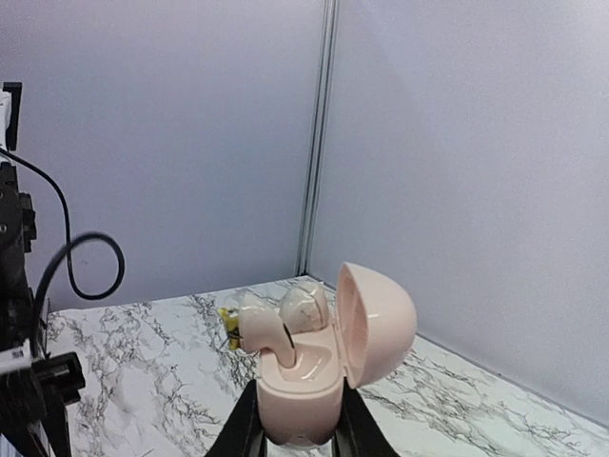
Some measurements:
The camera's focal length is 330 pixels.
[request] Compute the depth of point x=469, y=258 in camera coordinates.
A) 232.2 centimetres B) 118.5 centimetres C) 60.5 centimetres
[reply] C)
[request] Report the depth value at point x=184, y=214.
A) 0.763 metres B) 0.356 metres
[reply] A)
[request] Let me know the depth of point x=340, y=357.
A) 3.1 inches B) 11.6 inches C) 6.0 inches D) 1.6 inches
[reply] A)
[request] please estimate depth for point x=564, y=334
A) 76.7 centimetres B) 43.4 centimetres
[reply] B)
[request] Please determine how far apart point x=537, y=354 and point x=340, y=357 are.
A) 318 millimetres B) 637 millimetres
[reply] B)
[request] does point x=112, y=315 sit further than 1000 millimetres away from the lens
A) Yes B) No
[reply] B)
